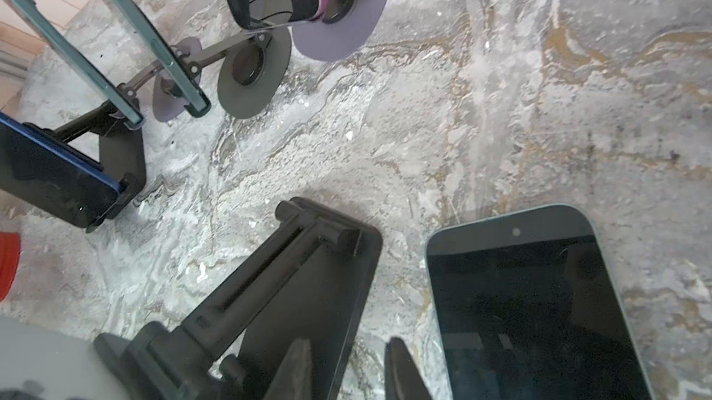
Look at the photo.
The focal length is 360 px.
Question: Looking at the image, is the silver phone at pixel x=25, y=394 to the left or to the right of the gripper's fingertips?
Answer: Left

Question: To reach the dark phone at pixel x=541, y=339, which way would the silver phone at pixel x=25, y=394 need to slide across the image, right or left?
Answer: Right

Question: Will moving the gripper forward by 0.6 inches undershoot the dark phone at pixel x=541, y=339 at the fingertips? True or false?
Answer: True

